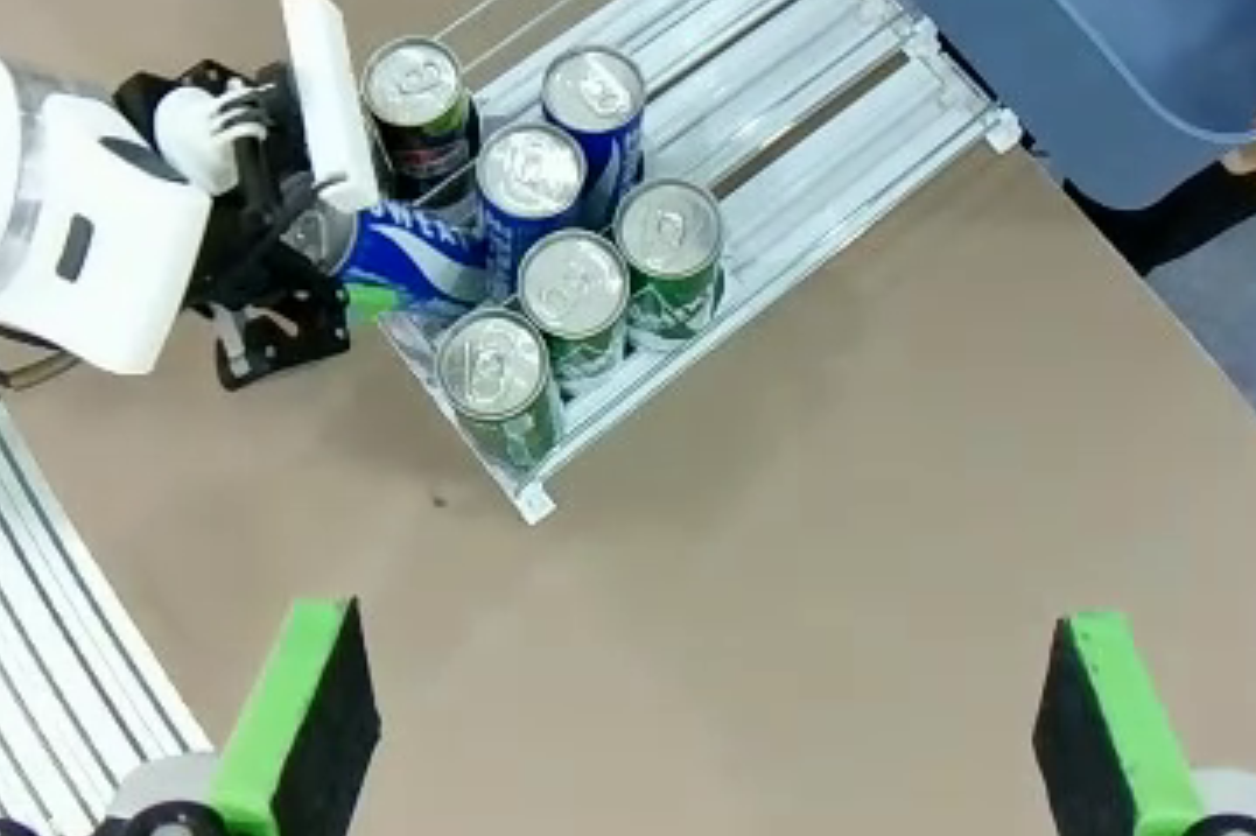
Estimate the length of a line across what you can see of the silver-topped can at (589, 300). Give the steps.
Actual size ≈ 4.5 cm
Endpoints: (538, 325), (626, 283)
Apparent size = √((626 - 538)² + (325 - 283)²) = 98 px
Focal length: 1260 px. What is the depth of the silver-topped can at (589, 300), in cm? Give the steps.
Depth = focal length × actual size / apparent size = 1260 × 4.5 / 98 = 57.9 cm
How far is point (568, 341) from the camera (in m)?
0.576
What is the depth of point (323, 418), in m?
0.697
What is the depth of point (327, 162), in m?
0.397
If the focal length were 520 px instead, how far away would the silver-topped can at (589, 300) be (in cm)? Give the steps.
Depth = focal length × actual size / apparent size = 520 × 4.5 / 98 = 23.9 cm
